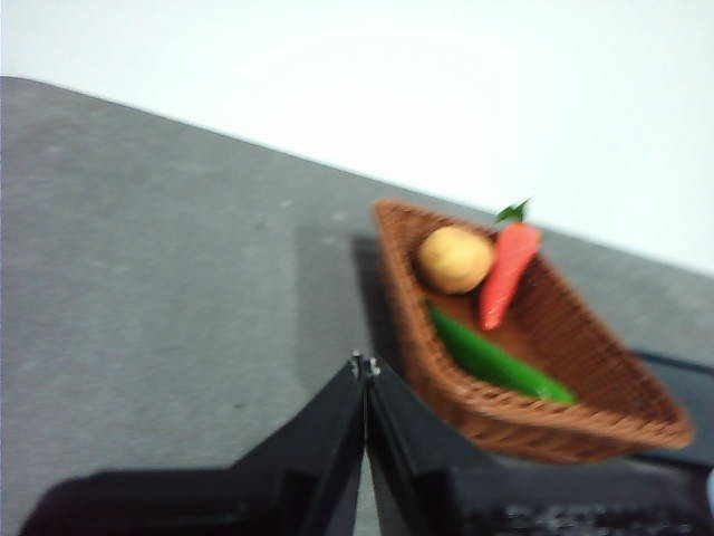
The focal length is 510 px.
What width must the gripper clear to close on the potato in mm?
Answer:
69
Let me know the depth of the carrot. (in mm)
Answer:
488
Which one is more in the foreground, the potato or the table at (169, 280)?
Answer:
table
Please report the distance between the lens and the pepper. (in mm)
Answer:
368
